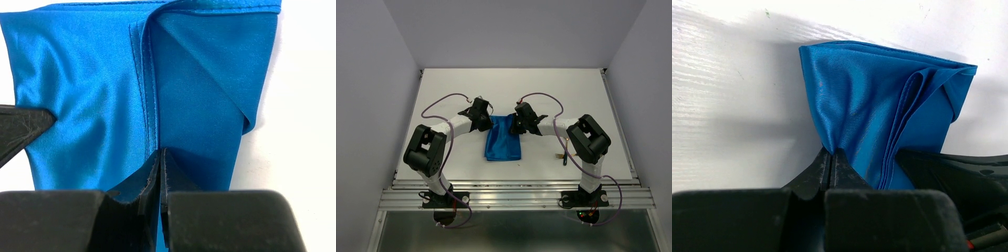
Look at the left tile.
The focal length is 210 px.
Estimate, in the real 3D scene, the distance from the spot at (72, 62) to the napkin at (89, 89).
Options: 5 cm | 2 cm | 1 cm
2 cm

Can you tell how far the napkin at (89, 89) is from the camera?
Options: 28 cm | 56 cm | 14 cm | 7 cm
14 cm

Looking at this photo, is the spot at (68, 231) or the spot at (129, 75) farther from where the picture was taken?
Options: the spot at (129, 75) | the spot at (68, 231)
the spot at (129, 75)

How far back from the lens is the spot at (37, 95)?
Options: 48 cm | 16 cm | 27 cm | 84 cm
16 cm

How far apart are the spot at (258, 129) and the spot at (37, 95) in real space, point to point?
Options: 16 cm | 8 cm
16 cm

Is the spot at (94, 52) more remote from the camera than the spot at (148, 176)?
Options: No | Yes
Yes

Could you estimate how far the spot at (258, 129) is from the camera?
Options: 8 cm | 18 cm | 12 cm
12 cm

